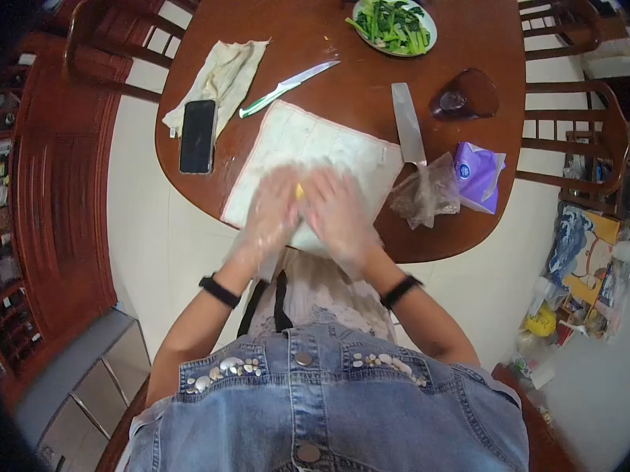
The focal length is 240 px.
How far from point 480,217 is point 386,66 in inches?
14.95

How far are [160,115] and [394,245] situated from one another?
22.67 inches

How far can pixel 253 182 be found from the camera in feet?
1.421

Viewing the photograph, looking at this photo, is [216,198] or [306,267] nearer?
[216,198]

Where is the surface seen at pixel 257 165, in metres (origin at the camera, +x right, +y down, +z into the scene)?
(-0.107, -0.130, 0.425)

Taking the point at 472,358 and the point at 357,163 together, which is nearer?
the point at 472,358

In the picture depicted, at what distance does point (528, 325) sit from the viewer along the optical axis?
1.288 meters

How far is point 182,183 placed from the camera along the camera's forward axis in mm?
444

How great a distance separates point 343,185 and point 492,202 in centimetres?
29.6

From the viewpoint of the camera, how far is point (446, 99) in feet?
1.229

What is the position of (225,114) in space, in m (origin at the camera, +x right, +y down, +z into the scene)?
(-0.175, -0.231, 0.398)

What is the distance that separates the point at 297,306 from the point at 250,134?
32.6 centimetres

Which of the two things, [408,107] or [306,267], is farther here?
[306,267]

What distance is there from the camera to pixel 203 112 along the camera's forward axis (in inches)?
15.33

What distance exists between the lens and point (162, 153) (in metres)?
0.429

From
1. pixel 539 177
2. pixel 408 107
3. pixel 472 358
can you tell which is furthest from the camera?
pixel 539 177

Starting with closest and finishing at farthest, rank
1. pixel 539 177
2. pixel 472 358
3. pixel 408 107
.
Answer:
pixel 472 358
pixel 408 107
pixel 539 177

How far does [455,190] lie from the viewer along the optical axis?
38.4 cm

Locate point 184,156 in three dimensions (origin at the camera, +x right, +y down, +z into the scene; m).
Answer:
(-0.265, -0.158, 0.418)

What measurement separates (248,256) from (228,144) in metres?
0.223

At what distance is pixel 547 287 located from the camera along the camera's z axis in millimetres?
1173

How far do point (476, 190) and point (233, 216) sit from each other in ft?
1.544

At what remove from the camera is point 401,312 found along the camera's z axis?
34.0 cm
